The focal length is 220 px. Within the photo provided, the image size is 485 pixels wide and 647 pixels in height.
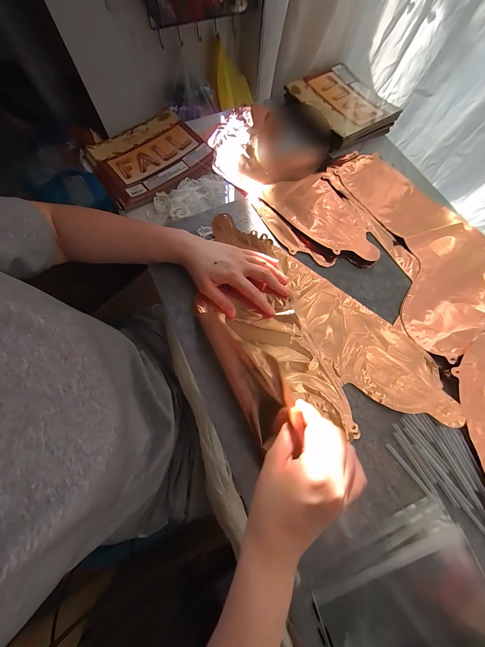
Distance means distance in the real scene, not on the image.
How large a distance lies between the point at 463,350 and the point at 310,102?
0.575 m

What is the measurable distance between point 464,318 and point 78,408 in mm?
566

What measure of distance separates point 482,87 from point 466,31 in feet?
0.274

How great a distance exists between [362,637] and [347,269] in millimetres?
464

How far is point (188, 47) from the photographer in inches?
31.12

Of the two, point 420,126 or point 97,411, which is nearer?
point 97,411

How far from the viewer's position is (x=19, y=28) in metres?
0.660

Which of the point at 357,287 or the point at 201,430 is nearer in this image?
the point at 357,287

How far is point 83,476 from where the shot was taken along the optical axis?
20.8 centimetres

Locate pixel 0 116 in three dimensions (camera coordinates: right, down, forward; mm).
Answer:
(-969, -829, 883)

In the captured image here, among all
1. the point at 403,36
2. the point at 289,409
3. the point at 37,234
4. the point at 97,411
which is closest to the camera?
the point at 289,409

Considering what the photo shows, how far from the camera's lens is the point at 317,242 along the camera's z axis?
0.389 metres

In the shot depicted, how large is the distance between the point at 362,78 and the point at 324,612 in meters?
0.990

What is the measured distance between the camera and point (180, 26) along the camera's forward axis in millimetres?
740

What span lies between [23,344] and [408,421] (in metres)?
0.480

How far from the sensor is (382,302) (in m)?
0.370

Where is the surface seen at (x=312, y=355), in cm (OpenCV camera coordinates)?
(10.6, 4.9, 33.6)

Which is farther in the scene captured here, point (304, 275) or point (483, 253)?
point (483, 253)

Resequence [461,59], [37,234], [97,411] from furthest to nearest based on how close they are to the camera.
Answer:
[461,59] → [37,234] → [97,411]

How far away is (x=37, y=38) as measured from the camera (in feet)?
2.201

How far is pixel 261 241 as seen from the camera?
1.276 ft

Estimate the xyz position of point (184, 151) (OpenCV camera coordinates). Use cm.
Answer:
(-11.8, -34.8, 44.7)

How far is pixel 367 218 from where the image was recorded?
0.418m
